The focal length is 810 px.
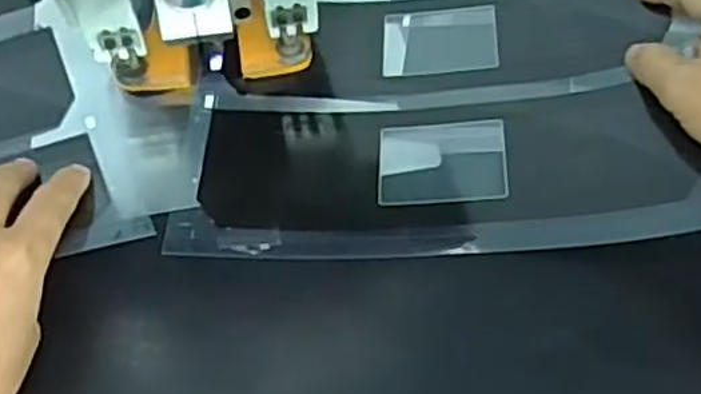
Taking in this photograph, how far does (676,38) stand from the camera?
0.43 m

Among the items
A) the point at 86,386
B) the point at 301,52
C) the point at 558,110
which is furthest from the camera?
the point at 301,52

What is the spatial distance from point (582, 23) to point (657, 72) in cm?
7.8

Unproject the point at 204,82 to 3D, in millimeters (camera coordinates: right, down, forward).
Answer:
(-85, -67, 480)

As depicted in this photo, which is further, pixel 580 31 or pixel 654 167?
pixel 580 31

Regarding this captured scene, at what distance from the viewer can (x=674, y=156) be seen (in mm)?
396

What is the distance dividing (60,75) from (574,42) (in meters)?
0.30

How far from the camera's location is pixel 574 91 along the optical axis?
1.443 ft

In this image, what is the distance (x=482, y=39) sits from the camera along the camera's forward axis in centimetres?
47.9

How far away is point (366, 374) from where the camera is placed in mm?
388

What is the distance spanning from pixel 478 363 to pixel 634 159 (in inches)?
5.08

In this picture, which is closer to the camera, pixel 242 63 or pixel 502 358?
pixel 502 358

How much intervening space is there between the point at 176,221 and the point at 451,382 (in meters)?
0.16

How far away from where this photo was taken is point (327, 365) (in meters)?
0.39

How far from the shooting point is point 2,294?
0.34m

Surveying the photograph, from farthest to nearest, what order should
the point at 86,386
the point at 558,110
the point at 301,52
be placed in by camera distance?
the point at 301,52 → the point at 558,110 → the point at 86,386

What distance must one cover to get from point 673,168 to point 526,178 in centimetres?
7.2

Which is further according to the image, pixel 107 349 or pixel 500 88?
pixel 500 88

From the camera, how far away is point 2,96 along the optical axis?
1.582 ft

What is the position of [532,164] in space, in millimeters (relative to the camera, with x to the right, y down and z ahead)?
(95, -17, 421)

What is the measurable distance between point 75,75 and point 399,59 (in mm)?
191

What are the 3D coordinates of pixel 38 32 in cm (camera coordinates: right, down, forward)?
(-19.1, -10.0, 50.6)

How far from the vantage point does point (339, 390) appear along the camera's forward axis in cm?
38.3
